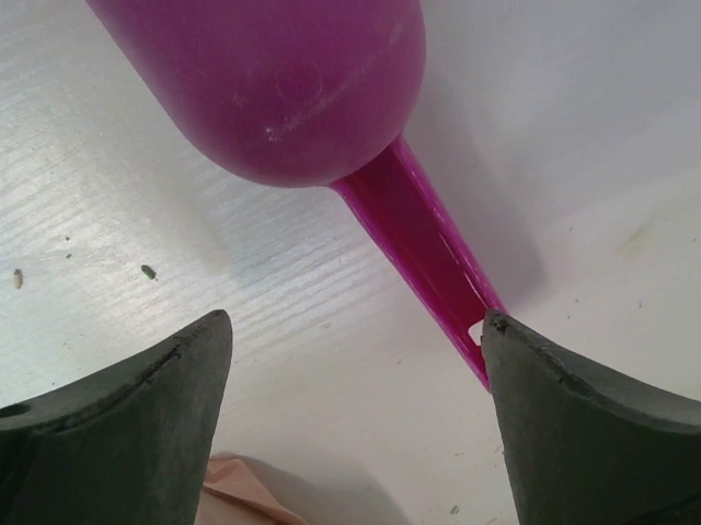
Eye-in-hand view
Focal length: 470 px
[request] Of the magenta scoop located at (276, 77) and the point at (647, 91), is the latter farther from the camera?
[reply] Yes
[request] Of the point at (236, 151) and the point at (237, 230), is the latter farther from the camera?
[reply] Yes
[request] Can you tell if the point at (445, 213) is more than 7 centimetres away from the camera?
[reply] Yes
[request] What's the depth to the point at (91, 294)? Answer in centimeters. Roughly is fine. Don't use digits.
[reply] Fifteen centimetres
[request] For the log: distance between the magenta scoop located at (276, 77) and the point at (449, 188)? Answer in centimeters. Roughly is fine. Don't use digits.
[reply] Nine centimetres
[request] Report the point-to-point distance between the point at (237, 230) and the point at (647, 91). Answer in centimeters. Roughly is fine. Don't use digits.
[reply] Fourteen centimetres
